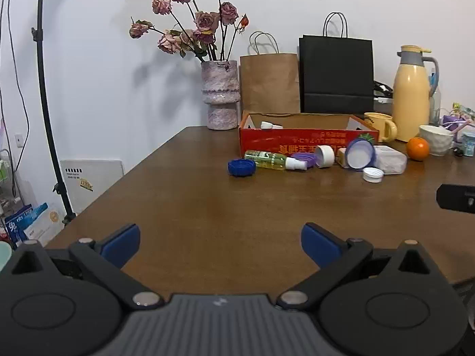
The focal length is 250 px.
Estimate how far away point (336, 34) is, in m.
0.793
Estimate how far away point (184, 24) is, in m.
0.875
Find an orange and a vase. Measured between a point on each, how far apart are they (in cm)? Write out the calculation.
Orange: pixel (418, 148), depth ≈ 48.3 cm
Vase: pixel (220, 75), depth ≈ 80.6 cm
Offset in the image plane ≈ 55.1 cm
Depth offset = 80.6 − 48.3 = 32.3 cm
Straight-line distance = √(offset in the image plane² + depth offset²) = √(55.1² + 32.3²) = 63.9 cm
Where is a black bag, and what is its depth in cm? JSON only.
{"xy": [337, 67], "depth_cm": 74.2}
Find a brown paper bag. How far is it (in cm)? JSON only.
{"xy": [269, 78], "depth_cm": 84.2}
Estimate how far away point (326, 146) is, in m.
0.491
